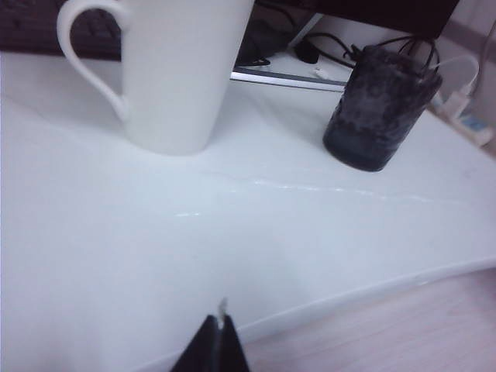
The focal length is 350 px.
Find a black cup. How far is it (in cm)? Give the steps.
Pixel: (390, 88)
Opposite edges: (343, 93), (411, 127)
Span in the image = √((411 - 343)² + (127 - 93)²) = 76 px
Physical span ≈ 6.9 cm
Depth = focal length · physical span / span in the image = 350 · 6.9 / 76 = 31.8 cm
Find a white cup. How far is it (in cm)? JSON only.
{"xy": [180, 43], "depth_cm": 21.7}
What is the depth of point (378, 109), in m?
0.310
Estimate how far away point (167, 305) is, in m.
0.182
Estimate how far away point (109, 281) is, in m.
0.182
